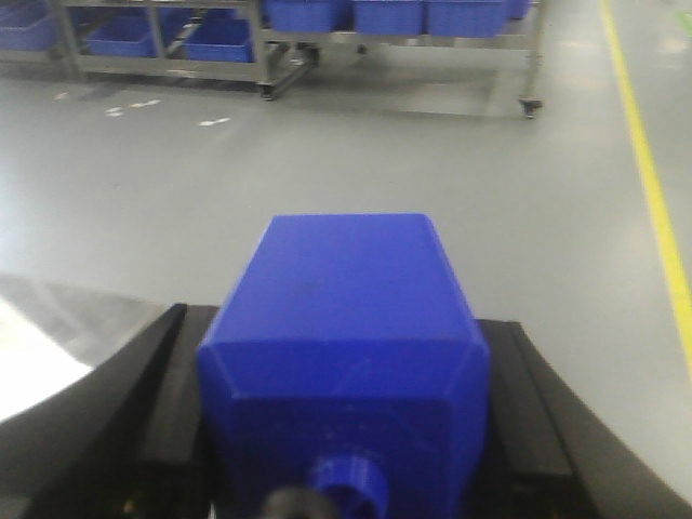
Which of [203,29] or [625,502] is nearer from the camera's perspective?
[625,502]

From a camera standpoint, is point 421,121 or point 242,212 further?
point 421,121

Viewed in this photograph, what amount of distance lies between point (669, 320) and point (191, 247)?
1.45m

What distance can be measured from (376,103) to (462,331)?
9.344ft

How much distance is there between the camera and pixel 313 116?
9.000 feet

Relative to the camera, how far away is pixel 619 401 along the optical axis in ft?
4.01

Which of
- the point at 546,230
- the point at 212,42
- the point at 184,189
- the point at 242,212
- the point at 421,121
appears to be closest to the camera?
the point at 546,230

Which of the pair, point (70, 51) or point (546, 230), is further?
point (70, 51)

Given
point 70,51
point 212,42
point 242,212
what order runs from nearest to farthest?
point 242,212 → point 212,42 → point 70,51

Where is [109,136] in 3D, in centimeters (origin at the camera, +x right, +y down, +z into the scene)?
(-112.8, -50.0, 271.7)

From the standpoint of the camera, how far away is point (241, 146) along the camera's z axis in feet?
8.26

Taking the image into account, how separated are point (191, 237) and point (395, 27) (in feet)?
4.45

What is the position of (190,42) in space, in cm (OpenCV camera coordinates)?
(-80.1, -108.4, 302.3)

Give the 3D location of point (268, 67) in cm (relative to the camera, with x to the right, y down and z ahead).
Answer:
(-35.3, -91.3, 291.5)

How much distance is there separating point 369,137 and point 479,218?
2.665 ft

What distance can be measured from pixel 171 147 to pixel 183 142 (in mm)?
68

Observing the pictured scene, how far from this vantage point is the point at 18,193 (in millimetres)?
2288

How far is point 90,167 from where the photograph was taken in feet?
8.02

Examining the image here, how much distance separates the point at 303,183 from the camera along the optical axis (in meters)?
2.18

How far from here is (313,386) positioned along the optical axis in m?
0.08

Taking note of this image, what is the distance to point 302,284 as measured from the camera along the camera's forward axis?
98mm

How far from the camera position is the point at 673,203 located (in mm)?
1846

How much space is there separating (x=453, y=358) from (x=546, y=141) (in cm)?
245.1
